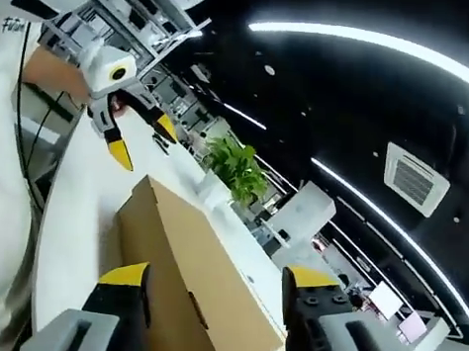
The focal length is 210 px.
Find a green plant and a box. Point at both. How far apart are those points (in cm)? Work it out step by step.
Green plant: pixel (230, 160), depth ~ 88.2 cm
Box: pixel (210, 328), depth ~ 13.7 cm
Gap across the image ~ 20.1 cm
Depth gap = 88.2 - 13.7 = 74.5 cm
Straight-line distance = sqrt(gap across the image**2 + depth gap**2) = sqrt(20.1**2 + 74.5**2) = 77.2 cm
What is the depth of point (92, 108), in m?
0.266
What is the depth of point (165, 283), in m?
0.187
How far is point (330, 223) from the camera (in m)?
4.787
